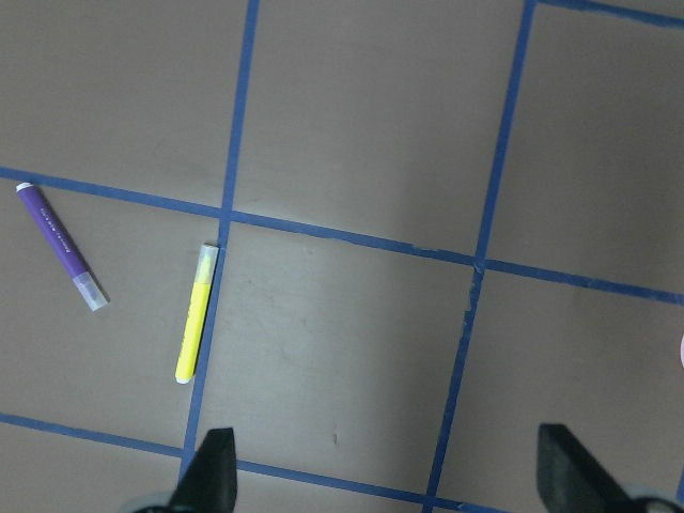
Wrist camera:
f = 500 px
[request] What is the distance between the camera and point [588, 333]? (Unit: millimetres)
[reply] 470 mm
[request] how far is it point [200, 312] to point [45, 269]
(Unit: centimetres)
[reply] 15.5 cm
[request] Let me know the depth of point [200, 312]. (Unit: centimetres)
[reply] 46.4 cm
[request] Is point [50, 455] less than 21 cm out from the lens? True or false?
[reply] false
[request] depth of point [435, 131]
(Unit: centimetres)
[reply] 45.2 cm
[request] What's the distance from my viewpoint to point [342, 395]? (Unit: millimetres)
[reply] 480 mm
